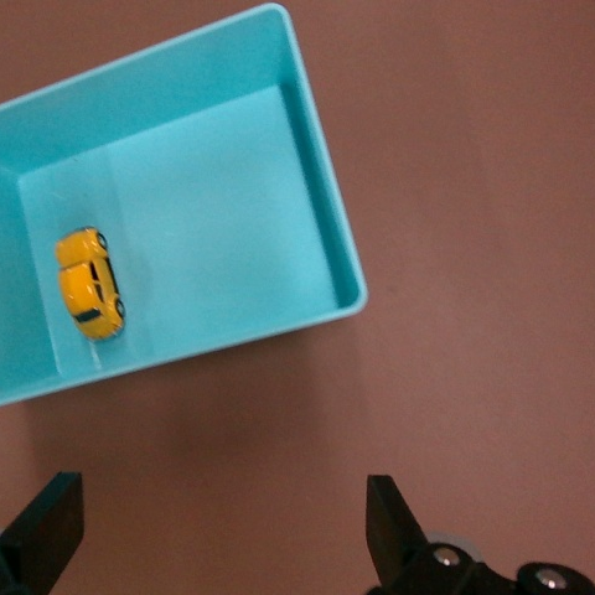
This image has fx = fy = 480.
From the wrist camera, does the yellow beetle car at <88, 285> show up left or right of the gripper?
left
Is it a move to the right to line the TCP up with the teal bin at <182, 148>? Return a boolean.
false
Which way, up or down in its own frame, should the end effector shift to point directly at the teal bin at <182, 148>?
up
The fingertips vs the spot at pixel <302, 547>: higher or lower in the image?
higher
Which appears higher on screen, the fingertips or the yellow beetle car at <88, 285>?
the yellow beetle car at <88, 285>
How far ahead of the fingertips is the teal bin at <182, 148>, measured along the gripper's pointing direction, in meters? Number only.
0.31
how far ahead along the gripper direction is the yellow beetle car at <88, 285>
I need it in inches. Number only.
11
